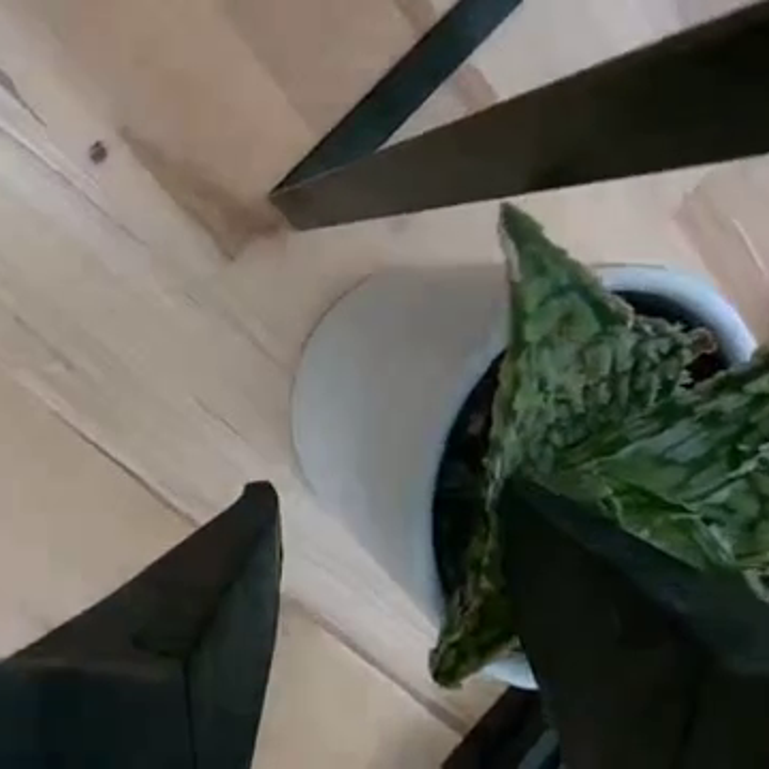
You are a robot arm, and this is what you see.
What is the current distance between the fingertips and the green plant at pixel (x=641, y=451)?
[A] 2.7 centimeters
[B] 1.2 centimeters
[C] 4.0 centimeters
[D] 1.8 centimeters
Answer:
C
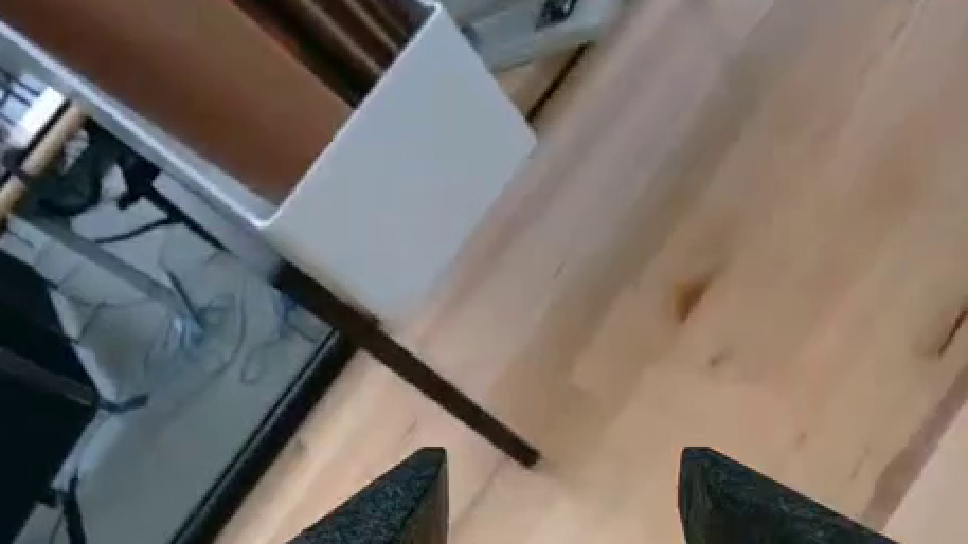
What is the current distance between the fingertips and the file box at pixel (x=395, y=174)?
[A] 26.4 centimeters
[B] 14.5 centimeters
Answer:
B
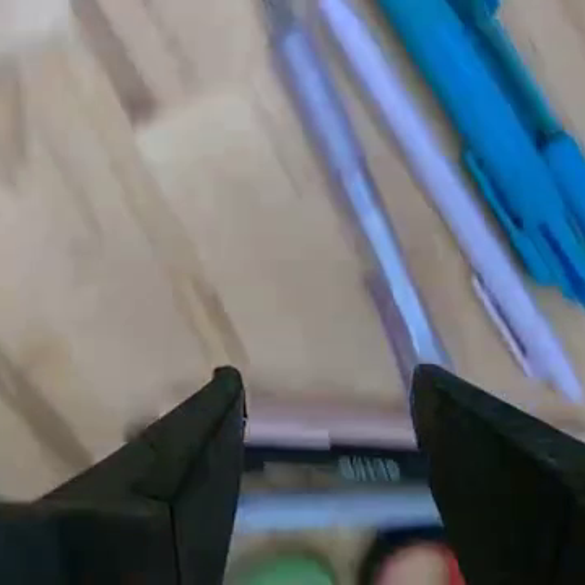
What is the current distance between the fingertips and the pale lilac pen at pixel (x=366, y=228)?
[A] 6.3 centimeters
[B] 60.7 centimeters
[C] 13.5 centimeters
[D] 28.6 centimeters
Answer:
A
